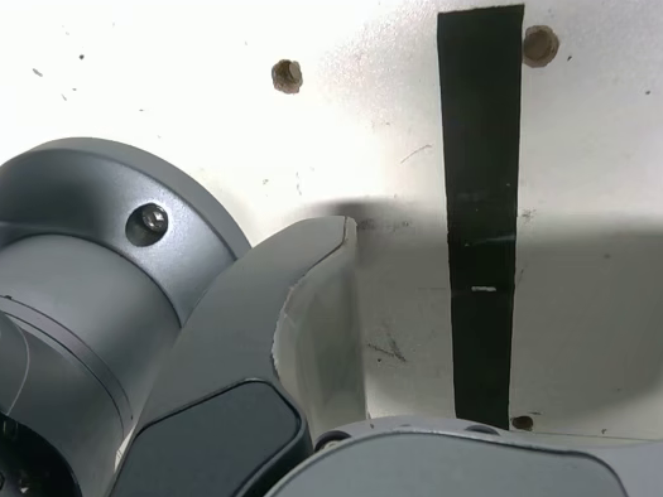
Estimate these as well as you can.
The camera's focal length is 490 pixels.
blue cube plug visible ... No
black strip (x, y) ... (481, 217)
